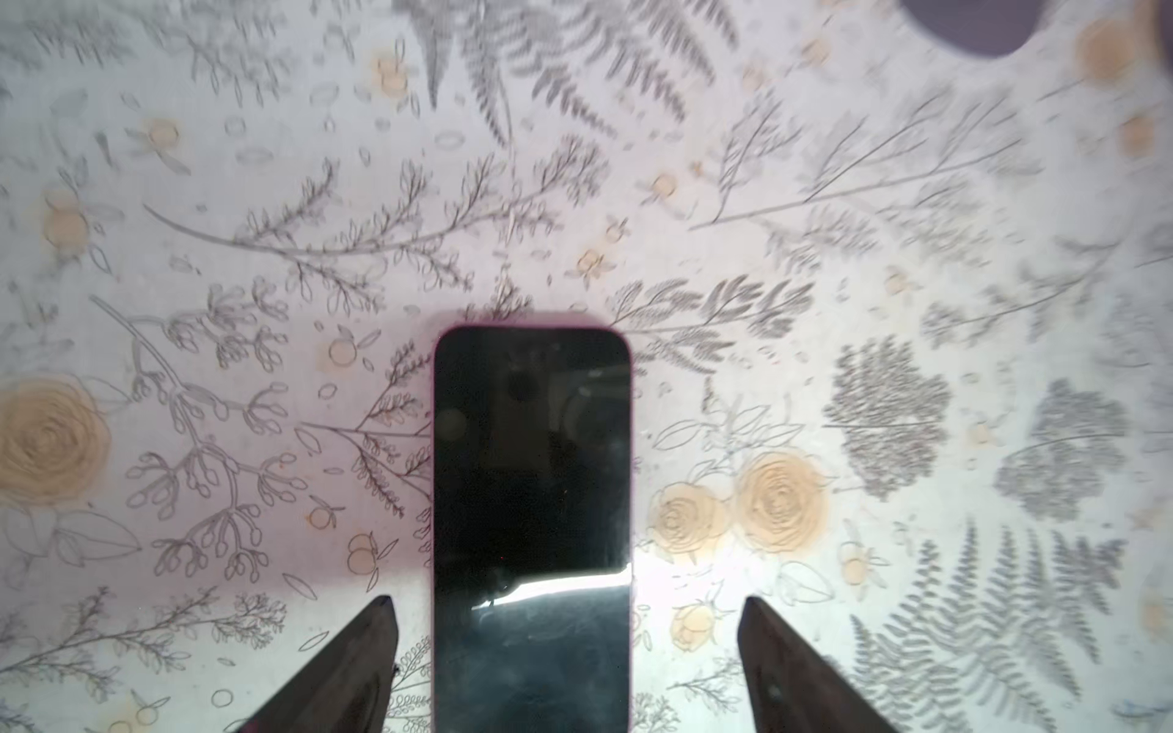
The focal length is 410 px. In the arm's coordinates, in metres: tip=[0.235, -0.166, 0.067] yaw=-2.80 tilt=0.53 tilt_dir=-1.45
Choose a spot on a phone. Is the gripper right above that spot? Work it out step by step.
Phone: at (531, 581)
Spot straight below the gripper: (546, 543)
Gap right in the picture ≈ -0.005 m
Gap up in the picture ≈ -0.012 m
Picture right, in the arm's axes = (cos(yaw), sin(yaw)) = (cos(-2.80), sin(-2.80)) = (-0.942, -0.335)
Picture up, in the arm's axes = (-sin(yaw), cos(yaw)) = (0.335, -0.942)
Move = gap right · picture right + gap up · picture up = -0.005 · (-0.942, -0.335) + (-0.012) · (0.335, -0.942) = (0.001, 0.013) m
Goal = tip + move = (0.235, -0.166) + (0.001, 0.013) = (0.236, -0.153) m
Distance to move = √(0.001² + 0.013²) = 0.013 m
Lined up (within 0.02 m)? 0.013 < 0.02, so yes
